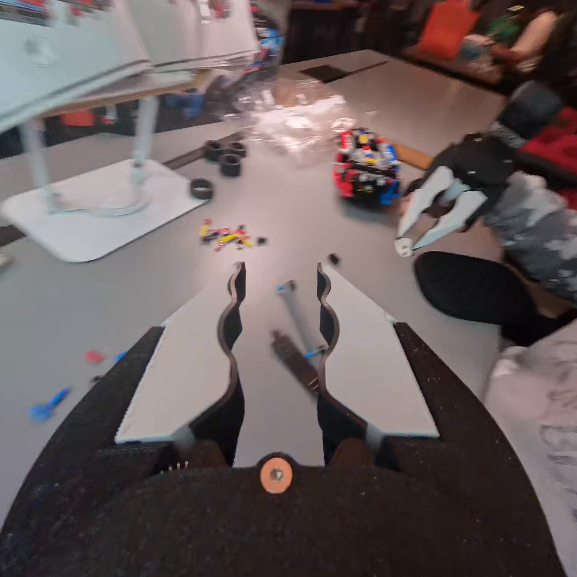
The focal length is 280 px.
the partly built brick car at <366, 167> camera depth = 48.7 cm
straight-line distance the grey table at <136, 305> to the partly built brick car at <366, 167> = 41.6 cm
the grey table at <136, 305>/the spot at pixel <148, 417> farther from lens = the grey table at <136, 305>
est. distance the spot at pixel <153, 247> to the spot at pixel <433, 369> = 37.6 cm
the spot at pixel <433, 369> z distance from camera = 7.8 cm
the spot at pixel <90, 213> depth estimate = 38.6 cm
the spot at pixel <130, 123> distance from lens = 53.3 cm
